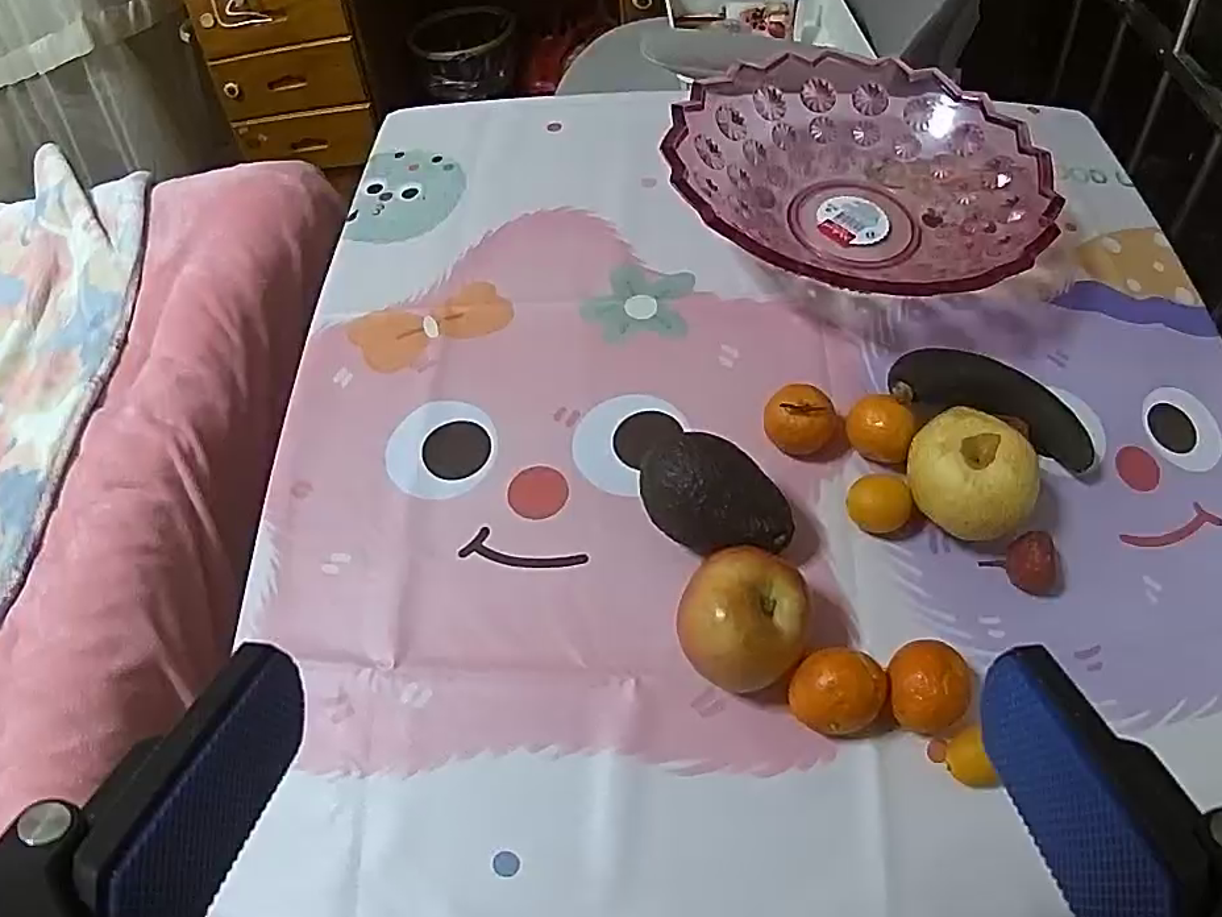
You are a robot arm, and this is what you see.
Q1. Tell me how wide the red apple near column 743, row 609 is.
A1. About 0.060 metres.

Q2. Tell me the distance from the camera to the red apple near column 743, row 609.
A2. About 0.346 metres.

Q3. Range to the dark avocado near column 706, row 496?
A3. About 0.386 metres.

